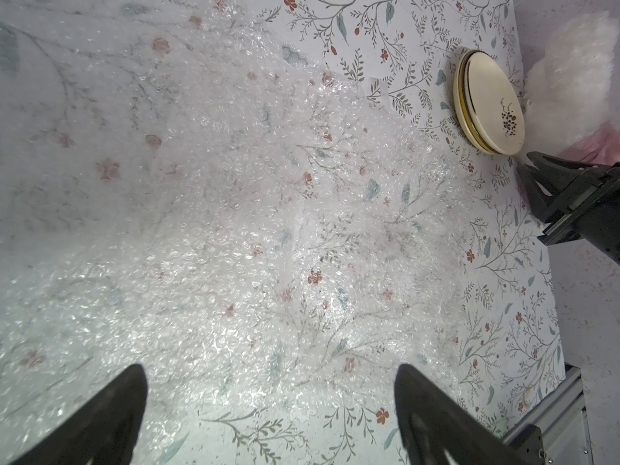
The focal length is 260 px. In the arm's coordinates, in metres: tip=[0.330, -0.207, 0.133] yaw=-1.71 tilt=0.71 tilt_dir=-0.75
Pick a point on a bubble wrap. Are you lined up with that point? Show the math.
Bubble wrap: at (202, 225)
Spot straight below the gripper: (204, 313)
Gap right in the picture ≈ -0.003 m
Gap up in the picture ≈ 0.065 m
Picture right, in the arm's axes = (cos(yaw), sin(yaw)) = (cos(-1.71), sin(-1.71)) = (-0.139, -0.990)
Picture up, in the arm's axes = (-sin(yaw), cos(yaw)) = (0.990, -0.139)
Move = gap right * picture right + gap up * picture up = -0.003 * (-0.139, -0.990) + 0.065 * (0.990, -0.139) = (0.065, -0.006) m
Target = tip + move = (0.330, -0.207) + (0.065, -0.006) = (0.395, -0.213) m
Length of the move = sqrt(0.065^2 + (-0.006)^2) = 0.065 m
Lined up (within 0.02 m)? 0.065 >= 0.02, so no
